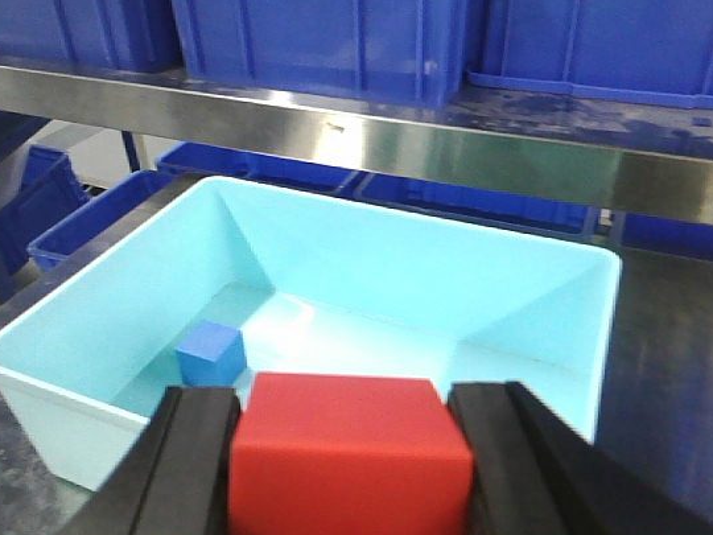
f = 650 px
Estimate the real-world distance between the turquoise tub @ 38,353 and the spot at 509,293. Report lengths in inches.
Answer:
12.4 inches
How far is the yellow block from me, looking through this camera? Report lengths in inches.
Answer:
I can't see the yellow block here.
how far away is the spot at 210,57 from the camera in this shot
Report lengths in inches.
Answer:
28.7 inches
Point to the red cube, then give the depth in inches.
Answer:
347,451, 3.7 inches
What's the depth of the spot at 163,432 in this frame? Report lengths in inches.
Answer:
3.8 inches
